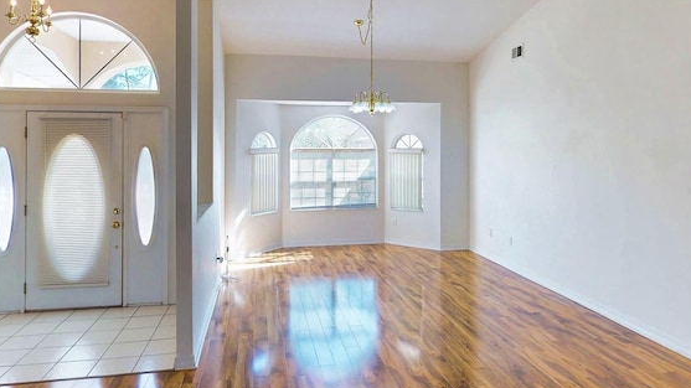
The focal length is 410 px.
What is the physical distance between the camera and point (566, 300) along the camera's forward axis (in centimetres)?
464

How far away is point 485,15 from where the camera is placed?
5.48m

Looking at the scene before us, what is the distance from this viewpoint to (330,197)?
7691 millimetres

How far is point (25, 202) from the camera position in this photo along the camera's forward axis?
161 inches

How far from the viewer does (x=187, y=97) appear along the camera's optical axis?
2960 mm

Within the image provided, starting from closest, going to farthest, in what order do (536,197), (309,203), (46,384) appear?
(46,384)
(536,197)
(309,203)

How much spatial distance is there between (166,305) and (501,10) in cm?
539

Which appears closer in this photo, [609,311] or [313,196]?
[609,311]

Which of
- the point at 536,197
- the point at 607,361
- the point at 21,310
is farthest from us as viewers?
the point at 536,197

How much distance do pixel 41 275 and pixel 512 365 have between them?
4499 millimetres

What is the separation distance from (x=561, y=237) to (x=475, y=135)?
2.47m

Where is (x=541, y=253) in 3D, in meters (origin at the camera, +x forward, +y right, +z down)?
(5.26, 2.44, 0.74)

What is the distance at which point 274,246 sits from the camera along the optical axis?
7.18 m

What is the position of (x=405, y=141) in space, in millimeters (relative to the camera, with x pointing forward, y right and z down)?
(7567, 1079, -952)

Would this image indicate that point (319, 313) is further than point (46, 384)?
Yes

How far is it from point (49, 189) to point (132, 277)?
1.22m

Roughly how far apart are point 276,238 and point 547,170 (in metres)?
4.38

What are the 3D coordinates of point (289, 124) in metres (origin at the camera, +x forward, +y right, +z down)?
(7.33, -1.00, -1.24)

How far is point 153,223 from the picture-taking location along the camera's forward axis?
435 centimetres

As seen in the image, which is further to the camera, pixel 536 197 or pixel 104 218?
pixel 536 197

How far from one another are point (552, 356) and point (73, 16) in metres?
5.45

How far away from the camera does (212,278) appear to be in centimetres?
440

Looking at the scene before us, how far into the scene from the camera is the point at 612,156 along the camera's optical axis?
13.6 feet
